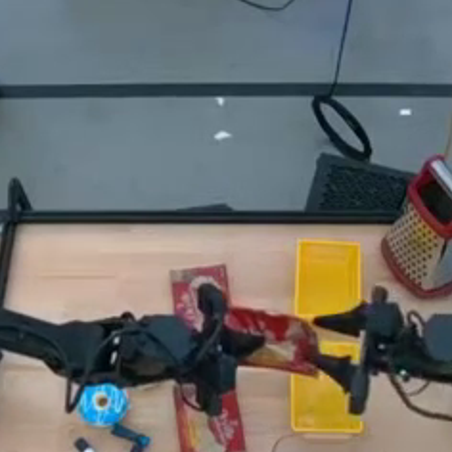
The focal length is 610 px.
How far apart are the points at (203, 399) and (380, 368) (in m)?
0.242
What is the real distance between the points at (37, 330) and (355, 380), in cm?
38.6
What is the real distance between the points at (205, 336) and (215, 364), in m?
0.070
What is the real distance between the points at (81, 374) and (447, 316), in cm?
44.0
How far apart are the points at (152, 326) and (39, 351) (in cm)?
14.1
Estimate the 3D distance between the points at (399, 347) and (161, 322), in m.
0.280
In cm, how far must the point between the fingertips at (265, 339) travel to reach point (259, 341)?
1.6
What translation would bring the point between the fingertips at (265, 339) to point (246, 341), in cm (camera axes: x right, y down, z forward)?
-2.9, 0.1, -2.9
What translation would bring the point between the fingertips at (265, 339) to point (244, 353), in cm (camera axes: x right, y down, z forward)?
-3.1, 1.7, -2.3
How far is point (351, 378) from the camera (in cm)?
73.8
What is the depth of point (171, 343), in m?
0.712
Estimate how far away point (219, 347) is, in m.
0.762
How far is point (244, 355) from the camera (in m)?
0.853
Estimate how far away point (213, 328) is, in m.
0.821
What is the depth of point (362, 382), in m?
0.735
